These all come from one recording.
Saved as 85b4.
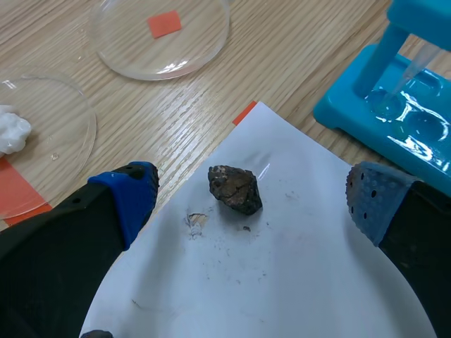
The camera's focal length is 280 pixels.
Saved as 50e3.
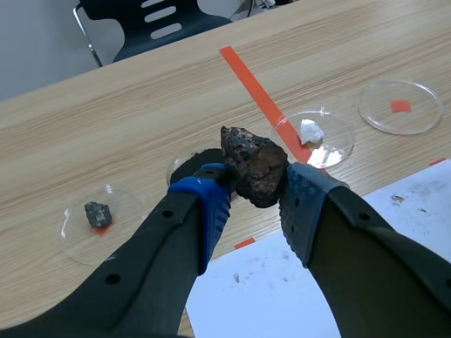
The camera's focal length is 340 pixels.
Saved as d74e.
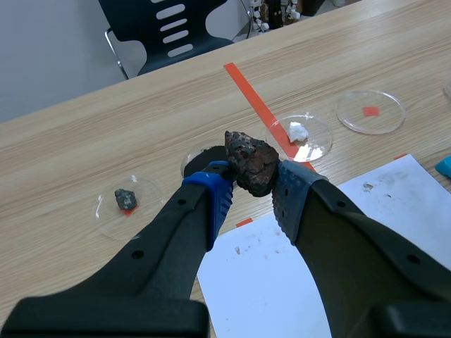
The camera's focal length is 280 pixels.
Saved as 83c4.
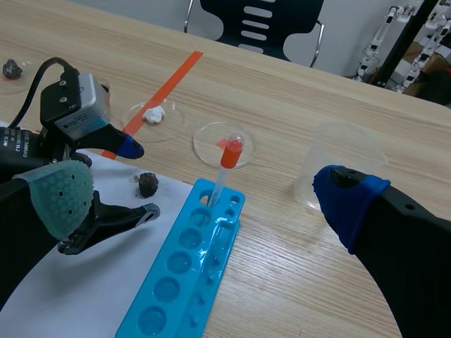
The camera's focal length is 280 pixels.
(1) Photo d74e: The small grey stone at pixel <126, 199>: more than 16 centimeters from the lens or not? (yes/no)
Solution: yes
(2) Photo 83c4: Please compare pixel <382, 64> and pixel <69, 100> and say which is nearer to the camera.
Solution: pixel <69, 100>
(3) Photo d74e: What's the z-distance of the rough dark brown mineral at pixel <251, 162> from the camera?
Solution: roughly 13.4 centimeters
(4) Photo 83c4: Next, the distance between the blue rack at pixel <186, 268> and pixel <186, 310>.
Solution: roughly 3.3 centimeters
